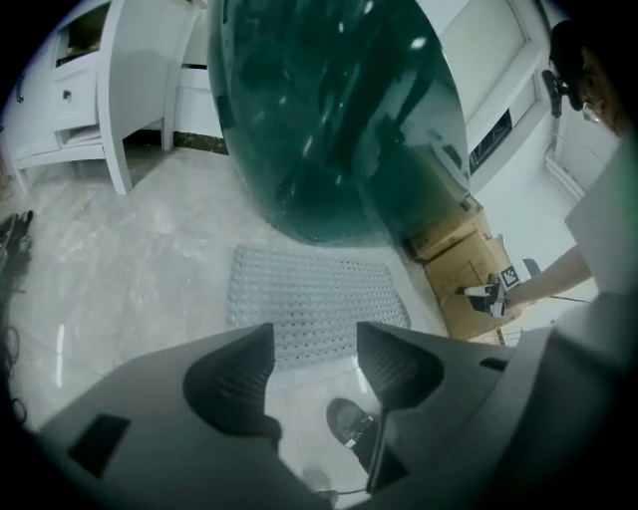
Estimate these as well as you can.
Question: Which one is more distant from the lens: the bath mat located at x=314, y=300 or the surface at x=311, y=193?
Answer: bath mat located at x=314, y=300

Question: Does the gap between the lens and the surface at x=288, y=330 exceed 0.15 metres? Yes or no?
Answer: Yes.

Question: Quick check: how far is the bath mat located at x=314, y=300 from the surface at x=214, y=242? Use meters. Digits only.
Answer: 0.348

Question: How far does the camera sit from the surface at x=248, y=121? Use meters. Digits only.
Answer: 0.203

